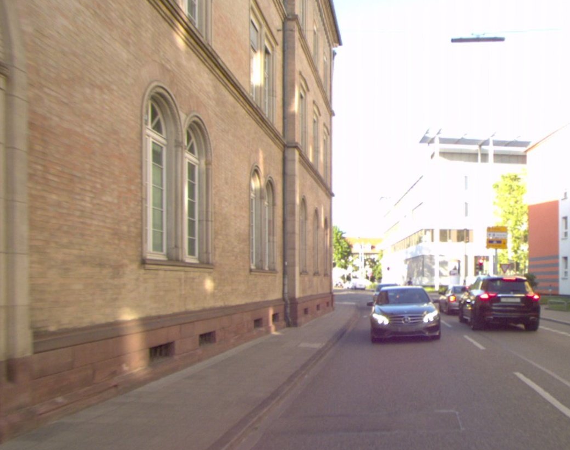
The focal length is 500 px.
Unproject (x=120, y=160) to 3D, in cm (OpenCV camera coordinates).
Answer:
(-206, -81, 750)

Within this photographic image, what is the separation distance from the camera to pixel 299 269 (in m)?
17.1

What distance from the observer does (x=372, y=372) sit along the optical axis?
891cm

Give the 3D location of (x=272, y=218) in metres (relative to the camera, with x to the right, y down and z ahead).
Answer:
(-0.20, -0.14, 15.76)

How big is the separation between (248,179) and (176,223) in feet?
14.1

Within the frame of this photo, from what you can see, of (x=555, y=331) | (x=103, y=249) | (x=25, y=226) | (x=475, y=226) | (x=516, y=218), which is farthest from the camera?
(x=475, y=226)

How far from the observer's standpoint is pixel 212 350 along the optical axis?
10165 millimetres

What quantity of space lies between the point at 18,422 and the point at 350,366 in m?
6.04

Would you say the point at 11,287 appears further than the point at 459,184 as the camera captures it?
No

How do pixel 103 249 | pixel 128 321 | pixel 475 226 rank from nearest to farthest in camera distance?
pixel 103 249
pixel 128 321
pixel 475 226

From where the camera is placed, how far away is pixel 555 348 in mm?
10303

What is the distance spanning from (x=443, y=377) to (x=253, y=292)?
6348mm

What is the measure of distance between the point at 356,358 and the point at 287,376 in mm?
2750

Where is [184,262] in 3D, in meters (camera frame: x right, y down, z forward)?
(-1.71, 0.74, 9.86)

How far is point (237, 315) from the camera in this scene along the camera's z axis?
11.6 m

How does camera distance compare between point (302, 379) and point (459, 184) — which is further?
point (459, 184)

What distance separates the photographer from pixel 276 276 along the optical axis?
15.3 metres

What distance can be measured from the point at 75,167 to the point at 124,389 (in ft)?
9.34

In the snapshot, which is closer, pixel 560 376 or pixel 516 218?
pixel 560 376

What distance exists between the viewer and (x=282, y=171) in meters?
16.7

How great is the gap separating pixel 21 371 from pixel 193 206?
539 centimetres

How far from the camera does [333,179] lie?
85.5ft

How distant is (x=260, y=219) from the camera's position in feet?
47.1
